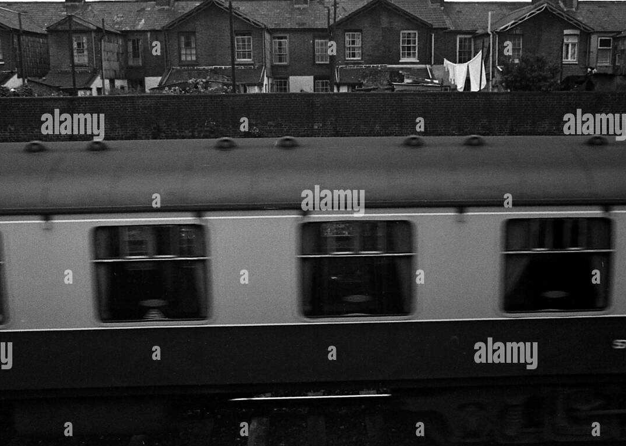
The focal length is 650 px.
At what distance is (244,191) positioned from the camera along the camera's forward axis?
5.70 meters

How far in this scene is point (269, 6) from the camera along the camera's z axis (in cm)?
4003

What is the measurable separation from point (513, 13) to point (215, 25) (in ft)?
58.6

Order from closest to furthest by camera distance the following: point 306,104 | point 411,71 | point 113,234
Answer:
point 113,234
point 306,104
point 411,71

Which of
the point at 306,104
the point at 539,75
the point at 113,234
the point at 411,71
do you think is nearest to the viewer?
the point at 113,234

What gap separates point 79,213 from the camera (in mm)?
5635

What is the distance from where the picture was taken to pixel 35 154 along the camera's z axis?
6.07 meters

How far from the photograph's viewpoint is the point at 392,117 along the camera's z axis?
2581cm

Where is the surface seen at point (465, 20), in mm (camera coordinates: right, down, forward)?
(9456, -12557, 40125)

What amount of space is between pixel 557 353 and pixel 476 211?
1510mm

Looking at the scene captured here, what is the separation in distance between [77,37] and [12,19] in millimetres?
4040

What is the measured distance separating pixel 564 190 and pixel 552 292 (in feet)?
3.02

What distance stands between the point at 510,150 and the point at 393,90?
29.3 metres

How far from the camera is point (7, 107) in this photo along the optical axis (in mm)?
25270

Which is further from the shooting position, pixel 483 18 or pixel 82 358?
pixel 483 18

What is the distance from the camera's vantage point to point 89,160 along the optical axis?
234 inches

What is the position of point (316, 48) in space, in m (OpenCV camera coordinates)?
(0.24, -10.54, 39.36)

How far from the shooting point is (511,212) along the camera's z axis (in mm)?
5657

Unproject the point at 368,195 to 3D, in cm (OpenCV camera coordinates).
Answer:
(48, -24, 564)

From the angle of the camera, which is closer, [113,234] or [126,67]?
[113,234]

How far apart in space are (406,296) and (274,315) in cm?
118

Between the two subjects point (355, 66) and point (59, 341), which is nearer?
point (59, 341)

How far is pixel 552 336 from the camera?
5822mm
